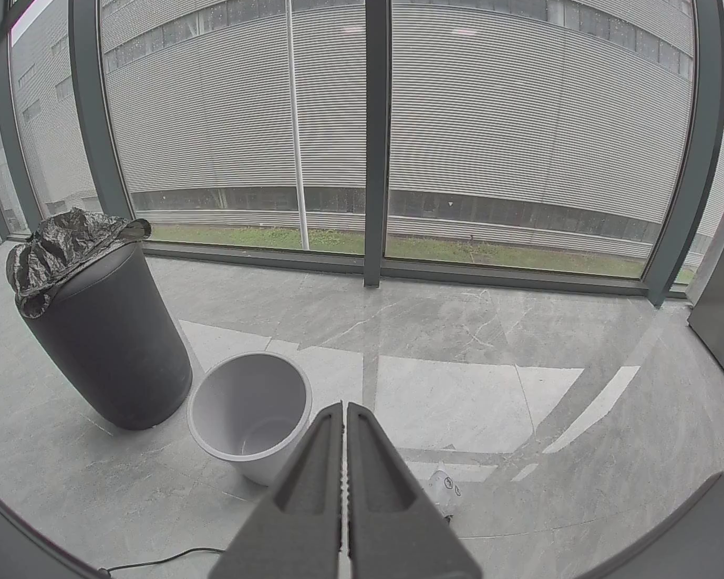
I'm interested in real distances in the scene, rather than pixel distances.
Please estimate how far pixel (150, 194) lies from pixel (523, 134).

approximately 180.2 cm

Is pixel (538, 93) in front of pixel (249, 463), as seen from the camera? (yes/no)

no

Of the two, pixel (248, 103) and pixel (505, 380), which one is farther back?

pixel (248, 103)

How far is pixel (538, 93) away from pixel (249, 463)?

approximately 129.1 cm

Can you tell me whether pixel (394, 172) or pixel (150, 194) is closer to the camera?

pixel (394, 172)

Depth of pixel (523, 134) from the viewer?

approximately 81.6 cm

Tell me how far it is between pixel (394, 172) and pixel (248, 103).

approximately 65.7 cm

